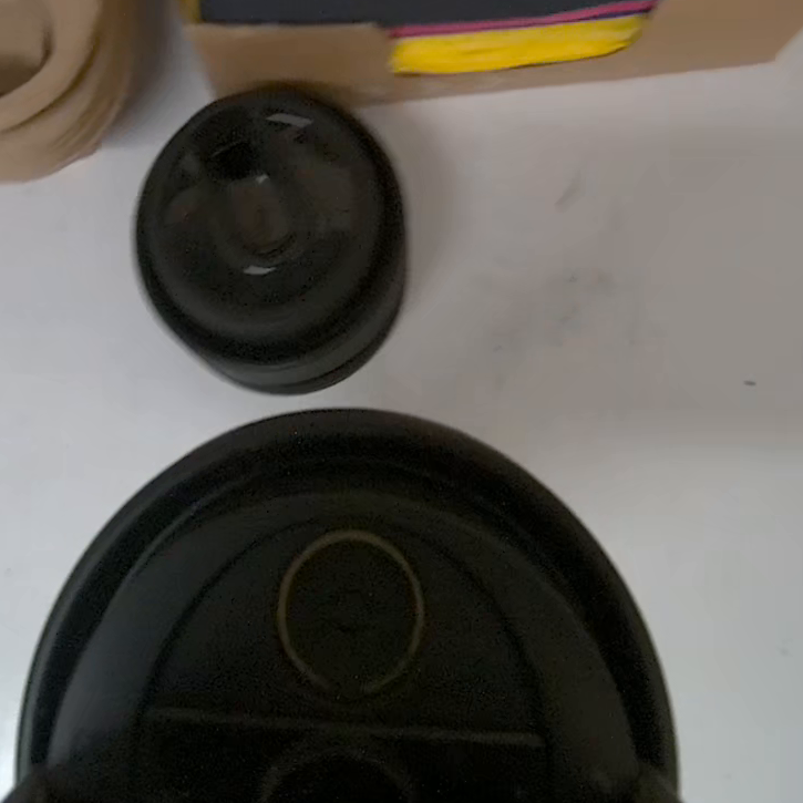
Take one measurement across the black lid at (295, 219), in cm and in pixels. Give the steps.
Actual size ≈ 8.4 cm
Edges: (185, 342), (370, 136)
Size in pixels = sqrt((370 - 185)^2 + (342 - 136)^2) = 277 px
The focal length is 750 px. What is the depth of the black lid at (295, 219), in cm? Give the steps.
Depth = focal length * actual size / size in pixels = 750 * 8.4 / 277 = 22.7 cm
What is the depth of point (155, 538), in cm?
9.3
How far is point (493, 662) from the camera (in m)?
0.084
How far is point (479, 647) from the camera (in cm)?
8.4
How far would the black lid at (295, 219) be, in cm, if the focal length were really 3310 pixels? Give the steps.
Depth = focal length * actual size / size in pixels = 3310 * 8.4 / 277 = 100.4 cm
